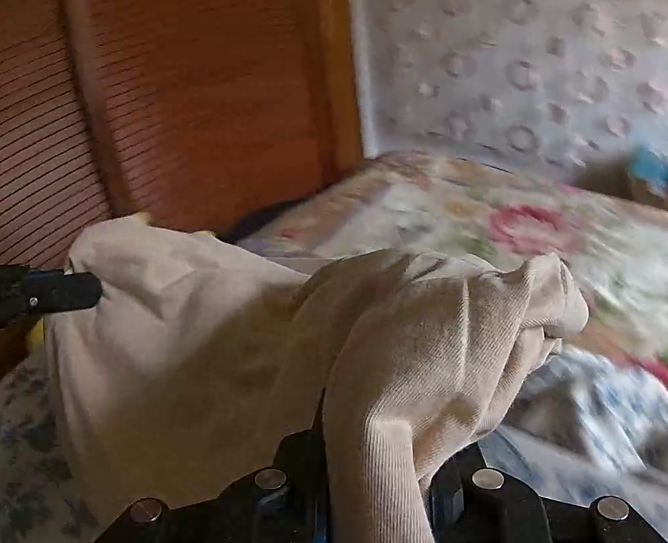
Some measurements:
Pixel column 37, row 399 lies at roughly 355 millimeters from the camera.
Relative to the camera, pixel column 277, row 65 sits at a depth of 1091 millimeters.
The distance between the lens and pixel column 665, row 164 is 1290 millimeters.
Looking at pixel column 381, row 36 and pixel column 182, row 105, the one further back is pixel column 381, row 36.
